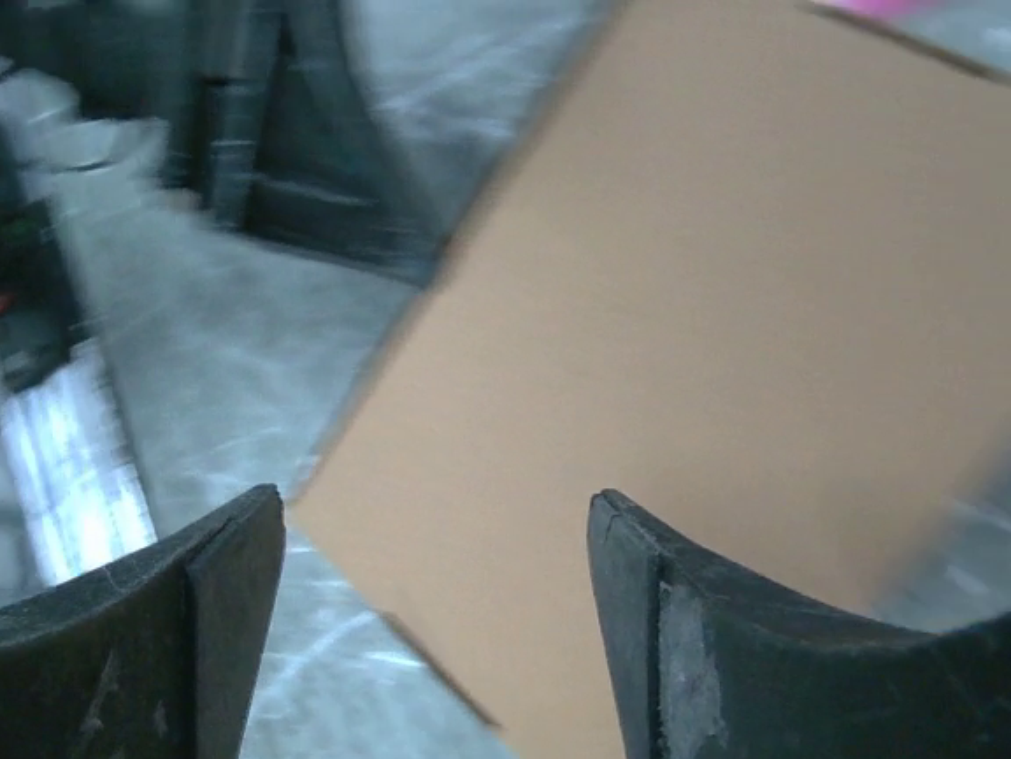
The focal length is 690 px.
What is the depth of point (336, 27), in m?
0.214
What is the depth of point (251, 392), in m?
0.380
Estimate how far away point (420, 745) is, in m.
0.322
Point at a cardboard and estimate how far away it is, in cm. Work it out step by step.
Pixel: (724, 306)
Opposite edges: (472, 697), (931, 62)
Apparent span = sqrt((931 - 472)**2 + (697 - 62)**2) = 784 px
True span ~ 25.0 cm
Depth = focal length * true span / apparent span = 690 * 25.0 / 784 = 22.0 cm
